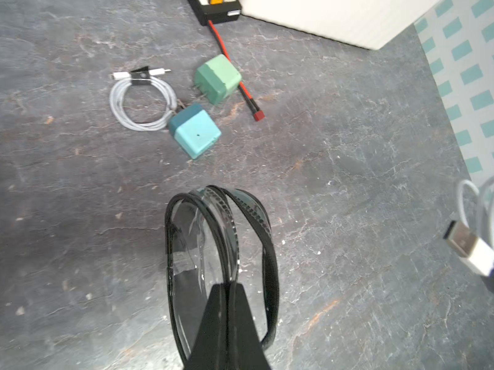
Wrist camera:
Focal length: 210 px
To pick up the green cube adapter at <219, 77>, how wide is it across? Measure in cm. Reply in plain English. The span of the green cube adapter at <219, 77> from edge to edge is 5.1 centimeters.
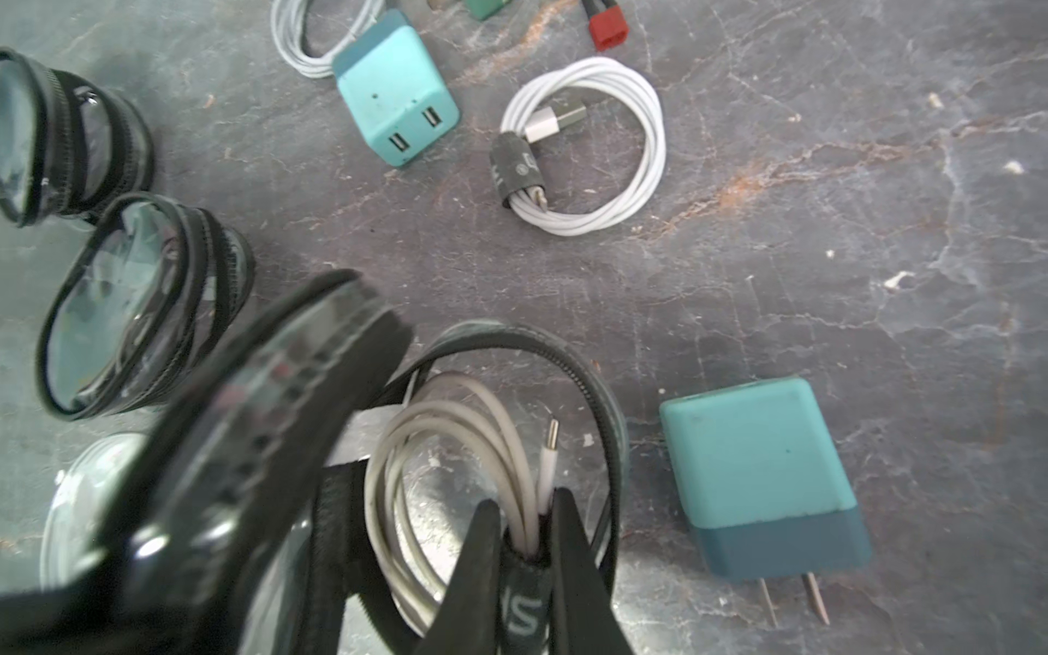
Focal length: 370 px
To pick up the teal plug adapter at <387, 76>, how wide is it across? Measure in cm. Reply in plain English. The span of the teal plug adapter at <387, 76> from edge to edge is 4.1 centimeters.
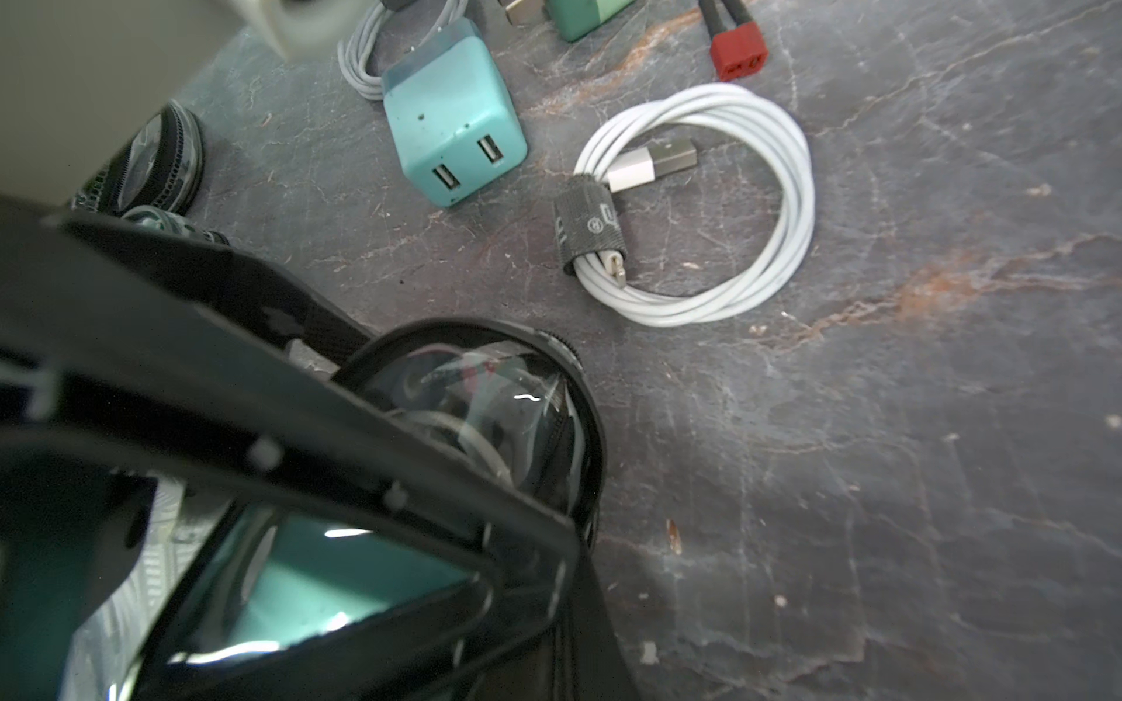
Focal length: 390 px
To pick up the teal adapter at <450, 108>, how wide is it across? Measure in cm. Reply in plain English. The span of the teal adapter at <450, 108> from edge to edge is 4.1 centimeters.
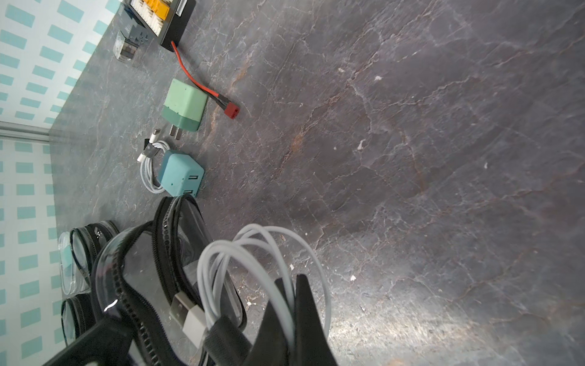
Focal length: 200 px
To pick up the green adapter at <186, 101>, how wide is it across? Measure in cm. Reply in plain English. The span of the green adapter at <186, 101> from edge to edge is 4.5 centimeters.
